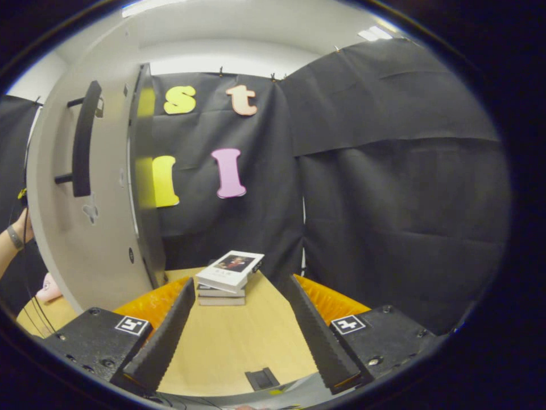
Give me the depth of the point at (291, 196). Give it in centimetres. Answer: 112.3 centimetres
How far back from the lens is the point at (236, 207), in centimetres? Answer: 102.4 centimetres
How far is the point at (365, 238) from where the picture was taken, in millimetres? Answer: 779 millimetres
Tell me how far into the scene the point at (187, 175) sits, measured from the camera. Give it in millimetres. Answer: 886 millimetres
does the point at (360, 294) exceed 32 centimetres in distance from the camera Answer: yes
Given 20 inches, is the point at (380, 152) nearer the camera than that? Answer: no
